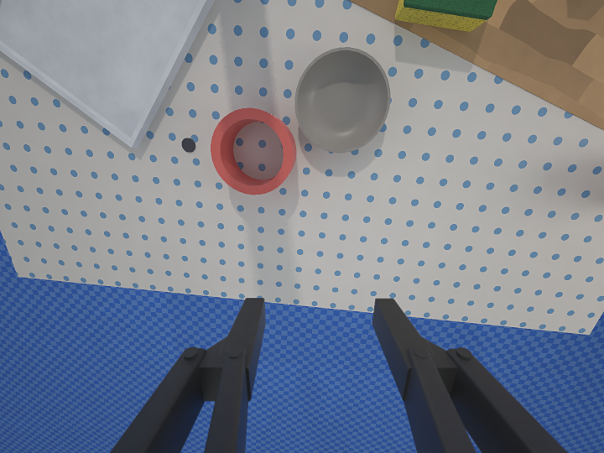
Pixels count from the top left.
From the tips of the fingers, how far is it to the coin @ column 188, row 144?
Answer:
0.310 m
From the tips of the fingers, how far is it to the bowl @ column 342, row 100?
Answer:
0.272 m
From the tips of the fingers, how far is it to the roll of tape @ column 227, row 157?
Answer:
0.256 m
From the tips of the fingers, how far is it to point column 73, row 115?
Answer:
0.430 m
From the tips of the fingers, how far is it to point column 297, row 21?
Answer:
0.322 m
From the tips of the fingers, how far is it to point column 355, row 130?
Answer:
0.258 m
